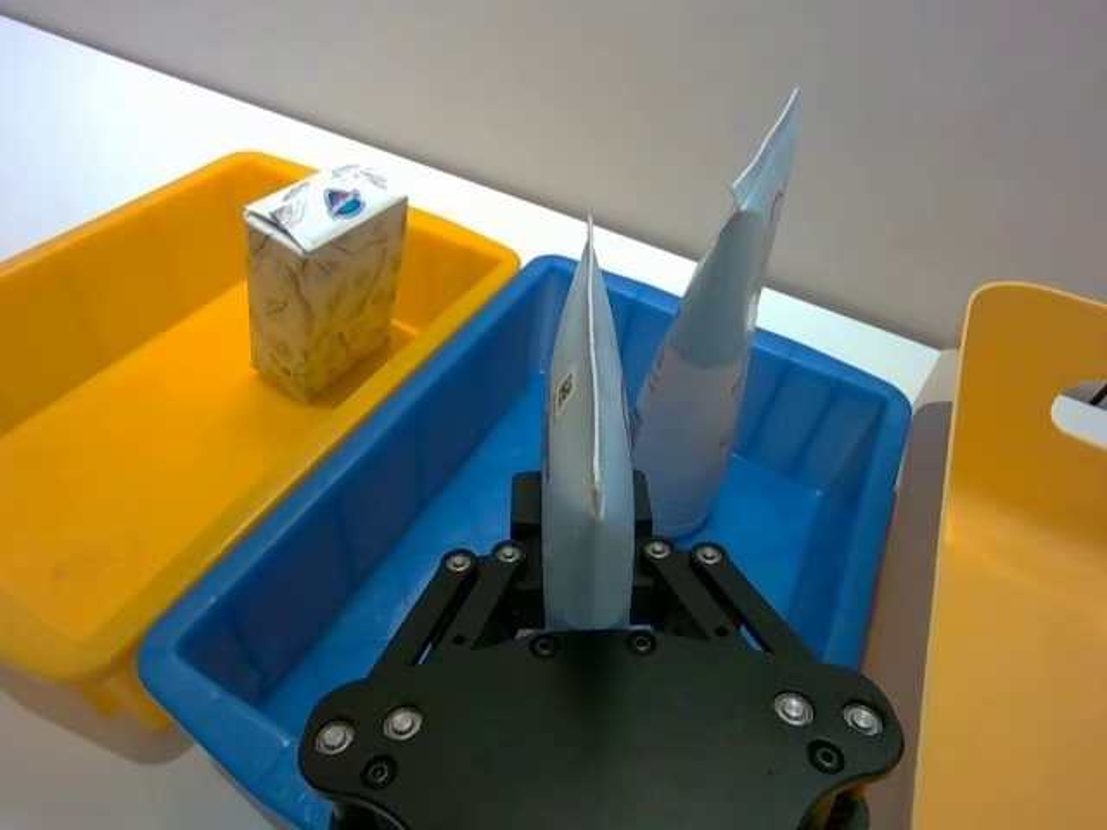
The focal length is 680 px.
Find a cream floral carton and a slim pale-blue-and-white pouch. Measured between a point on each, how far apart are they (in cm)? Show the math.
Cream floral carton: at (322, 277), depth: about 25.6 cm
Slim pale-blue-and-white pouch: at (585, 469), depth: about 13.5 cm
Gap in the image plane: about 11.3 cm
Depth gap = 25.6 - 13.5 = 12.1 cm
Distance = sqrt(gap in the image plane^2 + depth gap^2) = sqrt(11.3^2 + 12.1^2) = 16.6 cm
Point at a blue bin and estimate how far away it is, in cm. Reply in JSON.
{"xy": [398, 519], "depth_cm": 25.7}
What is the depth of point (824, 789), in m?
0.09
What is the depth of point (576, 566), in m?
0.14
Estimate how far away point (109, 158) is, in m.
0.45
